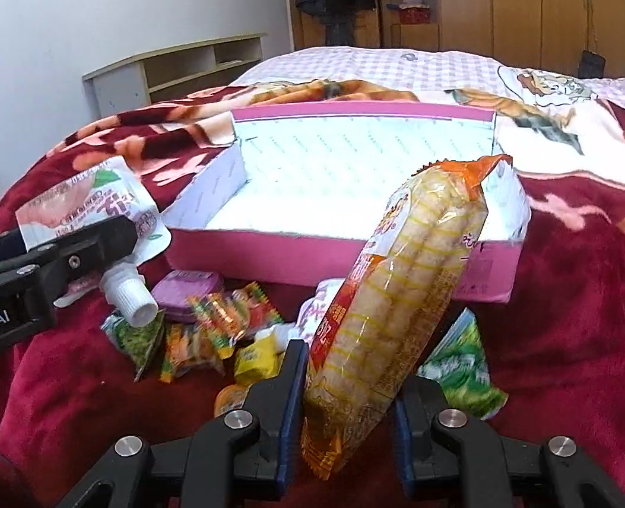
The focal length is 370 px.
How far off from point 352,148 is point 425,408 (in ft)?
1.018

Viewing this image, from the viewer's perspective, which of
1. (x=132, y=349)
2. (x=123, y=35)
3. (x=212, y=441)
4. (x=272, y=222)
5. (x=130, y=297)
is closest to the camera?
(x=212, y=441)

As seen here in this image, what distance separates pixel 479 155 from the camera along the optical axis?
309mm

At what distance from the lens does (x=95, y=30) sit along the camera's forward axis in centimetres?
127.5

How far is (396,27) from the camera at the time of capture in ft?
8.608

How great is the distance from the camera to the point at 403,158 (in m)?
0.342

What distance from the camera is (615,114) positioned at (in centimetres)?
50.2

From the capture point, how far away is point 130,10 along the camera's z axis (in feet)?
4.666

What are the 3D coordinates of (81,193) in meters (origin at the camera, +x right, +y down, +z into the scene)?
(-0.119, -0.030, 0.157)

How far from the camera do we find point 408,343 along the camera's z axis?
8.5 centimetres

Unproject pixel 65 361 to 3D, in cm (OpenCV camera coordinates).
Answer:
(-20.9, 8.8, 24.6)

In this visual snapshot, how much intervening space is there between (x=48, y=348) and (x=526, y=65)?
3032 mm

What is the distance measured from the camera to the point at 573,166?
39.7 cm

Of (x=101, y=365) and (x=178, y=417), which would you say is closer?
(x=178, y=417)

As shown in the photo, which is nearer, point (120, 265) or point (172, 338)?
point (120, 265)

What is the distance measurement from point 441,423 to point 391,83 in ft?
2.906

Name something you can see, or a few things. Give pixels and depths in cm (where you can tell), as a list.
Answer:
- box [346, 254]
- green packet [459, 367]: 16.6 cm
- pouch [97, 208]: 15.3 cm

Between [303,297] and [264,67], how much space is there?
1.043 metres
